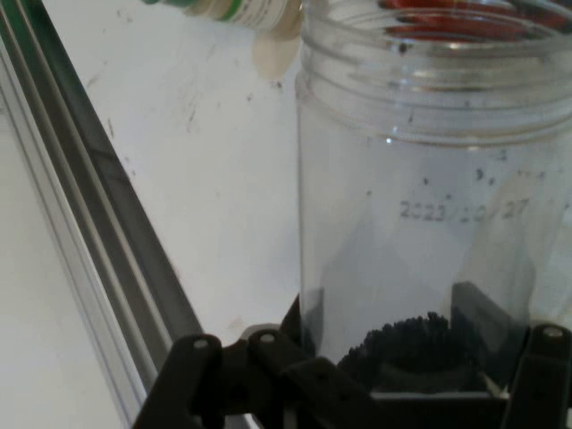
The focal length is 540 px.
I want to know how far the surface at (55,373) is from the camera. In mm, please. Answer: The surface at (55,373) sits about 566 mm away.
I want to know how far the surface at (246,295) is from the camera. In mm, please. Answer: The surface at (246,295) sits about 394 mm away.
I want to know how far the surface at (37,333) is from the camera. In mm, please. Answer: The surface at (37,333) sits about 582 mm away.
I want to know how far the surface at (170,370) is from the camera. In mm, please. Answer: The surface at (170,370) sits about 122 mm away.
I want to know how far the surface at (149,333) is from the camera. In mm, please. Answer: The surface at (149,333) sits about 565 mm away.
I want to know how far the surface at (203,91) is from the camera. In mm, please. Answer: The surface at (203,91) sits about 412 mm away.
